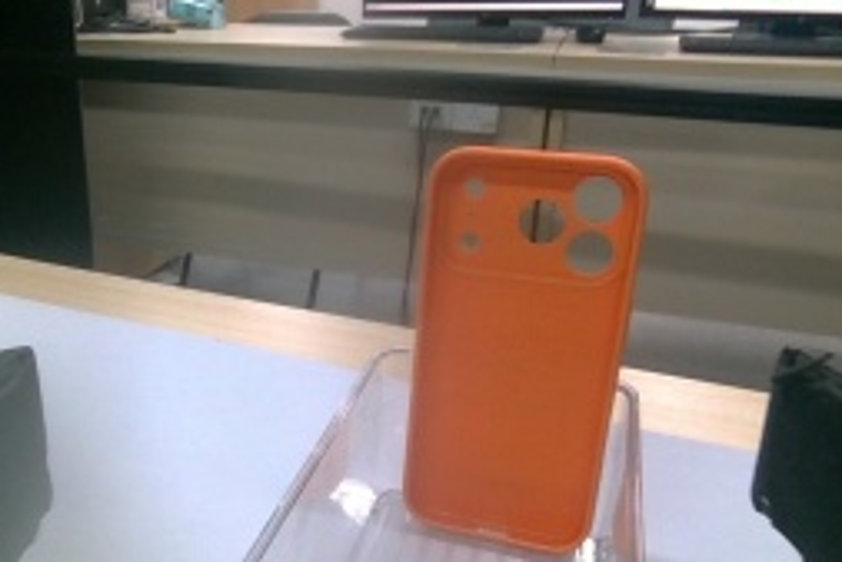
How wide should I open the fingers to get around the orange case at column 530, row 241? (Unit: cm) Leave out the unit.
7.3
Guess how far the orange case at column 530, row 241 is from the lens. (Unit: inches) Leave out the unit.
10.4
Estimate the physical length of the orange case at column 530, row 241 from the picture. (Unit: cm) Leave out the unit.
15.1
